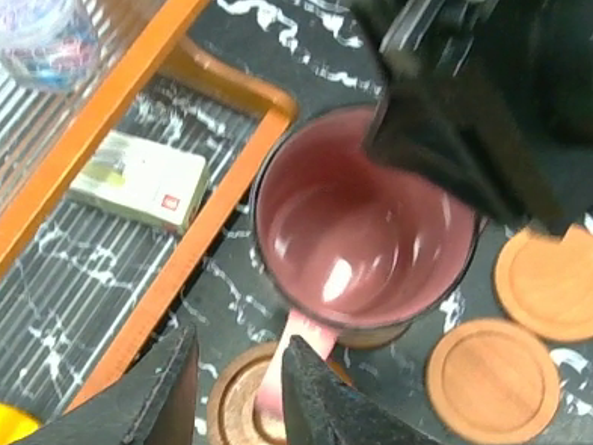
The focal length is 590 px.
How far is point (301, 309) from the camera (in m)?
0.219
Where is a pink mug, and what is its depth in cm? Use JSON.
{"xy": [364, 243], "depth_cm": 28.2}
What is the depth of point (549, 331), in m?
0.416
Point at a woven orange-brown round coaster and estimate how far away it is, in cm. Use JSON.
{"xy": [491, 374], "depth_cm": 41.2}
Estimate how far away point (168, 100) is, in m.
0.525
